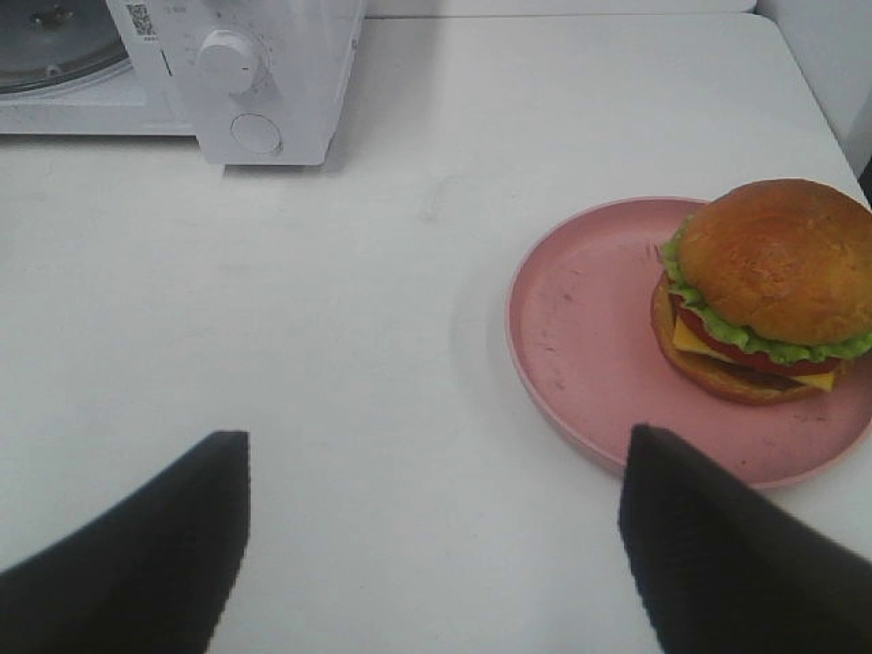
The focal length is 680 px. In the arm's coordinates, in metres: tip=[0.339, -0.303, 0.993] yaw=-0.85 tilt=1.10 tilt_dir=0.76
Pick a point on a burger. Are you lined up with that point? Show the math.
Burger: at (766, 285)
Going straight down, the gripper lands: below the picture
Offset right in the picture ≈ 0.154 m
Offset up in the picture ≈ 0.166 m
Picture right, in the arm's axes = (cos(yaw), sin(yaw)) = (cos(-0.85), sin(-0.85)) = (0.660, -0.751)
Picture up, in the arm's axes = (-sin(yaw), cos(yaw)) = (0.751, 0.660)
Move = offset right · picture right + offset up · picture up = 0.154 · (0.660, -0.751) + 0.166 · (0.751, 0.660) = (0.226, -0.006) m
Goal = tip + move = (0.339, -0.303) + (0.226, -0.006) = (0.565, -0.309) m
Length of the move = √(0.226² + (-0.006)²) = 0.226 m
Lined up (within 0.02 m)? 0.226 ≥ 0.02, so no
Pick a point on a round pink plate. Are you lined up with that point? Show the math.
Round pink plate: at (586, 341)
Going straight down, the gripper lands: below the picture
Offset right in the picture ≈ 0.085 m
Offset up in the picture ≈ 0.202 m
Picture right, in the arm's axes = (cos(yaw), sin(yaw)) = (cos(-0.85), sin(-0.85)) = (0.660, -0.751)
Picture up, in the arm's axes = (-sin(yaw), cos(yaw)) = (0.751, 0.660)
Move = offset right · picture right + offset up · picture up = 0.085 · (0.660, -0.751) + 0.202 · (0.751, 0.660) = (0.208, 0.069) m
Goal = tip + move = (0.339, -0.303) + (0.208, 0.069) = (0.547, -0.234) m
Length of the move = √(0.208² + 0.069²) = 0.219 m
Lined up (within 0.02 m)? 0.219 ≥ 0.02, so no
